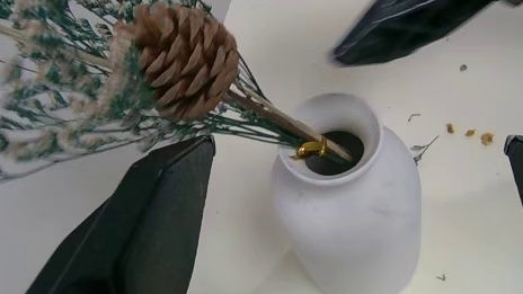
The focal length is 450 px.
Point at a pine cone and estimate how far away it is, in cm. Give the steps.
Location: (188, 52)
Edges: (172, 6), (206, 113)
Span in pixels = sqrt((206 - 172)^2 + (113 - 6)^2) = 112 px
Actual span: about 3.1 cm
Distance = focal length * actual span / span in pixels = 450 * 3.1 / 112 = 12.5 cm
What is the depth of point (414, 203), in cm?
20.6
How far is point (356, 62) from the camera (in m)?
0.15
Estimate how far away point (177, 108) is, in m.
0.12
